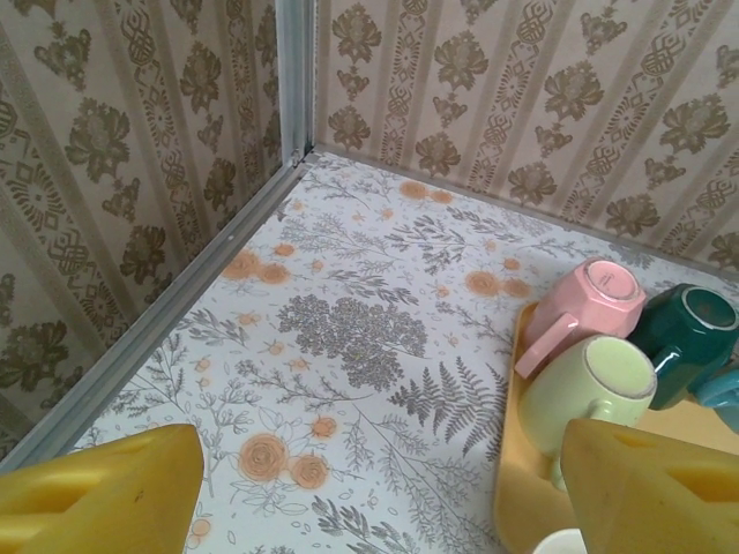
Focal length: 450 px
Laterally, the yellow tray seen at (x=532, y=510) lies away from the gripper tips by 12.7 cm to the right.
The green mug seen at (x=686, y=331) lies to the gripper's right.
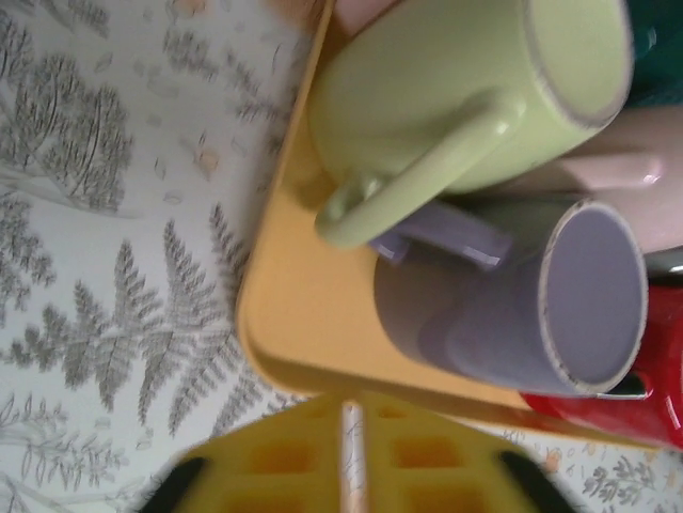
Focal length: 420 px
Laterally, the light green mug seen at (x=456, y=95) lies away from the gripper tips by 3.2 cm to the right.
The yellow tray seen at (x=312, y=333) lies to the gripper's left.
